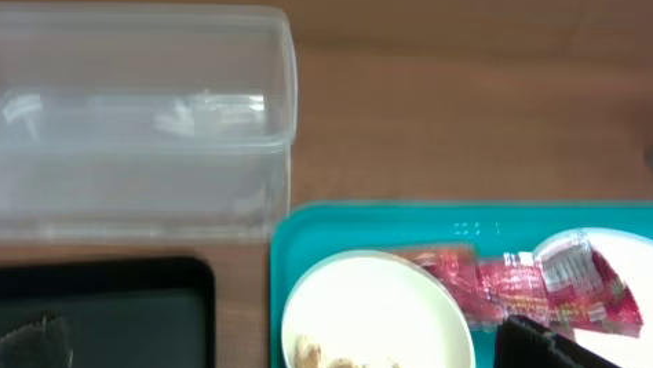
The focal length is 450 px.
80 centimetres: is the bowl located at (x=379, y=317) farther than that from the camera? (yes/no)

no

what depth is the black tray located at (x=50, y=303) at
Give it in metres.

I'd estimate 0.317 metres.

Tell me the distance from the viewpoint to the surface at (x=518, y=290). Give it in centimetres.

31.0 centimetres, roughly.

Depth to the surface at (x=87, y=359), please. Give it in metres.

Maybe 0.296 metres.

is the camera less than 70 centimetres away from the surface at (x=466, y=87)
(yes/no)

yes

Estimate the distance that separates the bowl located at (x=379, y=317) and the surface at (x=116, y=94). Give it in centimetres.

Straight line: 36.0 centimetres.

